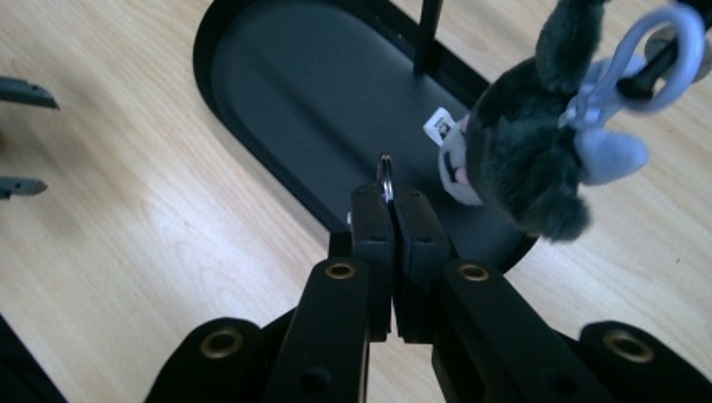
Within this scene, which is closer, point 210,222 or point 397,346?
point 397,346

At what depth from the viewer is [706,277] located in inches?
10.04

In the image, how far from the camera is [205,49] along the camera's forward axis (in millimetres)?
290

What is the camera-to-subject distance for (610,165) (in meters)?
0.13

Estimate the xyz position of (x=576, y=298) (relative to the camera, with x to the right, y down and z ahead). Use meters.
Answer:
(0.158, 0.069, 0.258)

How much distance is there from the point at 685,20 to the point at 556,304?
214 mm

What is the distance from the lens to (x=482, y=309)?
62 mm

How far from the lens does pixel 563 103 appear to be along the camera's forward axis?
0.14 metres

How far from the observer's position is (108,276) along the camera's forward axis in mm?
283

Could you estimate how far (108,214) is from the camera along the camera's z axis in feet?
0.95

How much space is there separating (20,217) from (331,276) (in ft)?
1.15

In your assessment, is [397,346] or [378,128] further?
[378,128]

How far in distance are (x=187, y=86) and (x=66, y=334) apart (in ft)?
0.71

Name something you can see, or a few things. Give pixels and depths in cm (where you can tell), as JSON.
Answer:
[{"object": "pale clasp", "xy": [625, 57]}, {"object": "thin metal ring", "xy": [385, 172]}, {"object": "grey plush keychain toy", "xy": [521, 158], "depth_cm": 14.2}]

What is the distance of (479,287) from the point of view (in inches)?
2.67

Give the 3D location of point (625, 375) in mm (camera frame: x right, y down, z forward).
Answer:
(38, 25, 51)

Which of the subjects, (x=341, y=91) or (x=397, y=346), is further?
(x=341, y=91)

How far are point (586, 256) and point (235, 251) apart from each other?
0.26 metres
